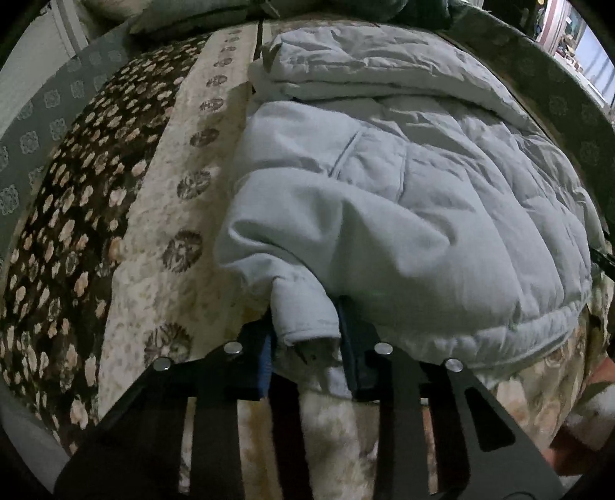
> Where in the image can you see a patterned bedspread?
<161, 215>
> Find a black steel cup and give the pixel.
not in view
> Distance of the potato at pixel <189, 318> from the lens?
not in this picture
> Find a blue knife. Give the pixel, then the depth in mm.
not visible
